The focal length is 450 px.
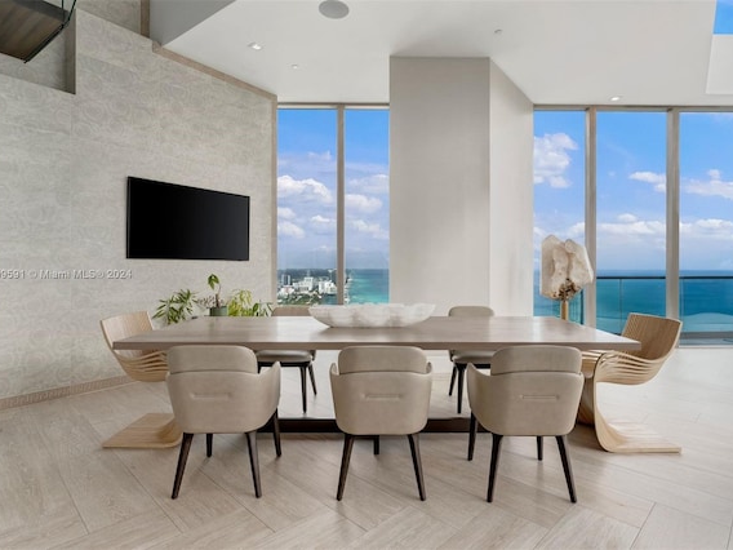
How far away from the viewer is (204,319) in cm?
333

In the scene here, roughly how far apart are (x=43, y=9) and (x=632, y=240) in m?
6.43

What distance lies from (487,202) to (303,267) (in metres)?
2.63

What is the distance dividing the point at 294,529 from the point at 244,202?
4.30 meters

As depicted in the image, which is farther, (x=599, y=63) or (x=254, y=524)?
(x=599, y=63)

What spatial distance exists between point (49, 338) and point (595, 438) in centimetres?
429

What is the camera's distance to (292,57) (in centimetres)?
466

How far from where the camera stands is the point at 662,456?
251cm

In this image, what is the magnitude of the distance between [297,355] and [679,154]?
576cm

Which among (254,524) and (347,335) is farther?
(347,335)

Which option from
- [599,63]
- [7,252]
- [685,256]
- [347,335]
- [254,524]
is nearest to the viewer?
[254,524]

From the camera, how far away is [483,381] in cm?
207

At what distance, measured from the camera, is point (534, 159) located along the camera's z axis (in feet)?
19.3

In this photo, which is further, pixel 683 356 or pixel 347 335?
pixel 683 356

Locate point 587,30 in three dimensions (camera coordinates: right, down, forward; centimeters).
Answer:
(203, -224, 402)

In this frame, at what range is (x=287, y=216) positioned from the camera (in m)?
6.04

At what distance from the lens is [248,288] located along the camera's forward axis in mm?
5581

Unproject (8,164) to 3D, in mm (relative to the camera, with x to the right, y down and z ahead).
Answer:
(-2795, -862, 3564)

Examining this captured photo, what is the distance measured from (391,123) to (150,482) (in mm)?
3815

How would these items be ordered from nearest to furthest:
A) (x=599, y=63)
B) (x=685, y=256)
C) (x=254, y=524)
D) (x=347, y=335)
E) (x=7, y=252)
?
(x=254, y=524), (x=347, y=335), (x=7, y=252), (x=599, y=63), (x=685, y=256)

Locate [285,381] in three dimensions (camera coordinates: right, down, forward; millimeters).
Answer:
(-781, 1034, 4349)

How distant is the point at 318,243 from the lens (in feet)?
19.8

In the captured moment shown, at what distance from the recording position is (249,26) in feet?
13.5
